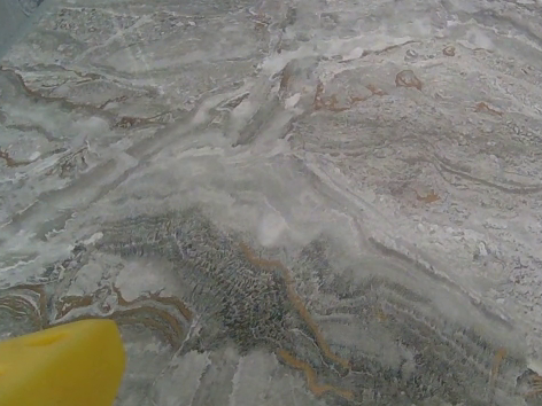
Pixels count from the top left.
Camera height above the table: 0.153 m
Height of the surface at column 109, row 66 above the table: 0.000 m
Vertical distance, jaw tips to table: 0.059 m
